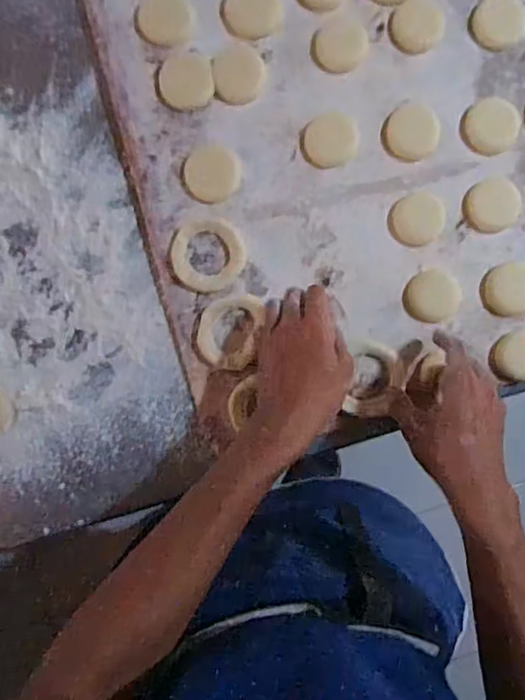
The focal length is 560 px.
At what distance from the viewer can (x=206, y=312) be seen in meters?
0.532

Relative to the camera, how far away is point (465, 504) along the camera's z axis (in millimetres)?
391

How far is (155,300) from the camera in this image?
1.788 ft

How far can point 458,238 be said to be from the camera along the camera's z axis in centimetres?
52.3

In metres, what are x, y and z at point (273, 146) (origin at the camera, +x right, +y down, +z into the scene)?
(0.013, -0.185, 0.544)

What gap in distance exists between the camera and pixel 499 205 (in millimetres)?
522

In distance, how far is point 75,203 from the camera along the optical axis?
56.3cm

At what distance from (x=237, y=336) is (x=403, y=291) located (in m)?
0.161

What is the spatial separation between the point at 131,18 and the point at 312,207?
0.241 m

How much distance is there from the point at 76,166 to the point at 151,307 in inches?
5.91

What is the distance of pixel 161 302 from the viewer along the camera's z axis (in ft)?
1.778

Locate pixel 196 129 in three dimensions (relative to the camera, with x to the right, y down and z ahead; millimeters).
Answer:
(-59, -200, 551)

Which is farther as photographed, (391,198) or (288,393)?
(391,198)

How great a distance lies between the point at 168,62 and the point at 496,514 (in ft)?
1.607

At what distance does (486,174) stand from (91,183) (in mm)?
369

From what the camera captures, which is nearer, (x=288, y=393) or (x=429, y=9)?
(x=288, y=393)

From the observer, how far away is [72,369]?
545 millimetres

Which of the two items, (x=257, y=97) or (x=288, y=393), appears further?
(x=257, y=97)

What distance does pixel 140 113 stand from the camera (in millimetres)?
557

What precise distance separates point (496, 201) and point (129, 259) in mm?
348

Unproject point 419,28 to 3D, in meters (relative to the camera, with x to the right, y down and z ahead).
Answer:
(0.148, -0.297, 0.550)
